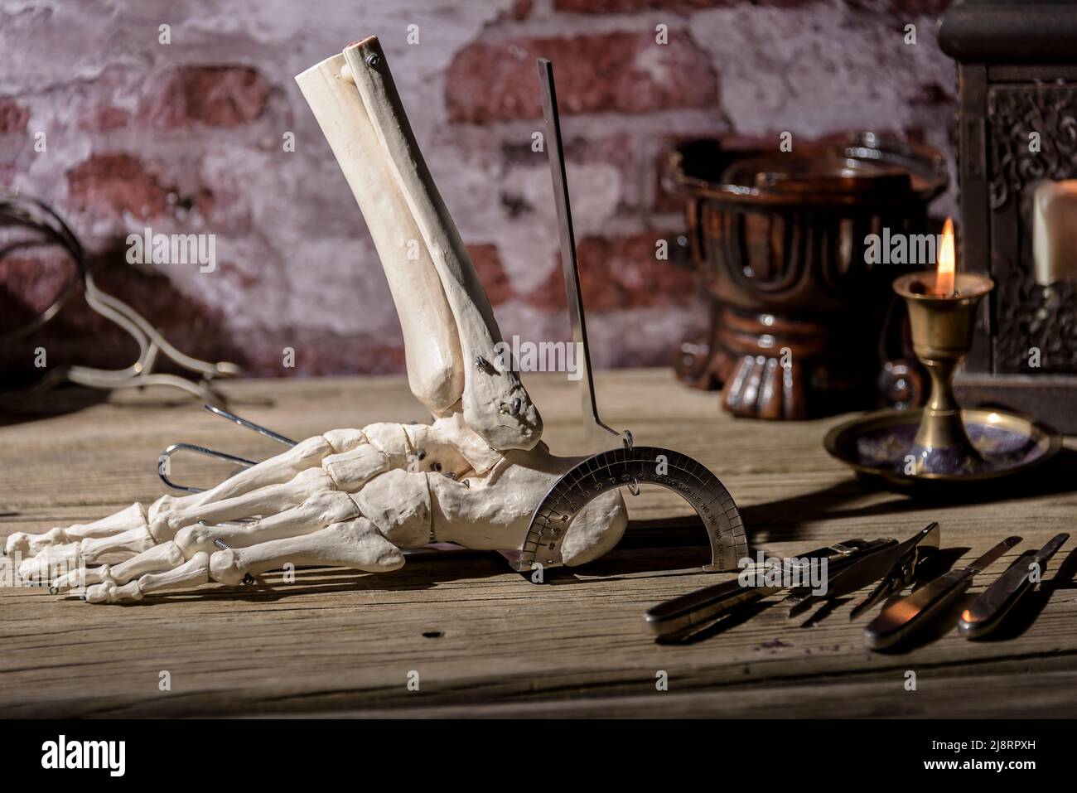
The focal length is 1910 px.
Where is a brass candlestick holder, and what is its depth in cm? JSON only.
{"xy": [941, 416], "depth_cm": 83.7}
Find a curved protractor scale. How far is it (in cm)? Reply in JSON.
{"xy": [632, 476], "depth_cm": 73.6}
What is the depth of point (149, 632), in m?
0.731
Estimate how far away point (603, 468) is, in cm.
73.5
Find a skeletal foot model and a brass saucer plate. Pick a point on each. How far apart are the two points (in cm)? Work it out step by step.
Skeletal foot model: at (373, 460), depth ≈ 75.2 cm
Brass saucer plate: at (980, 423), depth ≈ 87.7 cm
Offset in the image plane ≈ 26.9 cm
Depth offset = 87.7 - 75.2 = 12.5 cm
Distance = sqrt(offset in the image plane^2 + depth offset^2) = sqrt(26.9^2 + 12.5^2) = 29.7 cm
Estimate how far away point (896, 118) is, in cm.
102.8
